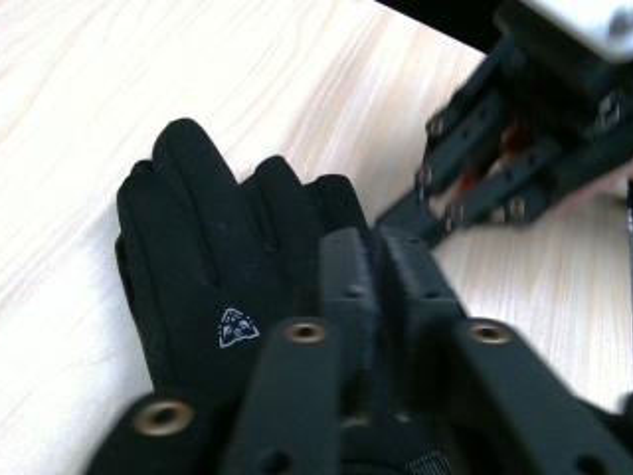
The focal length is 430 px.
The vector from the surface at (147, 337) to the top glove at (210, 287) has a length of 30 mm.
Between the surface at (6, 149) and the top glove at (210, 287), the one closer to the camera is the top glove at (210, 287).
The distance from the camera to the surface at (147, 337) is 170 mm.
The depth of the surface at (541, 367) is 61 mm.
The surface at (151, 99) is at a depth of 247 mm.
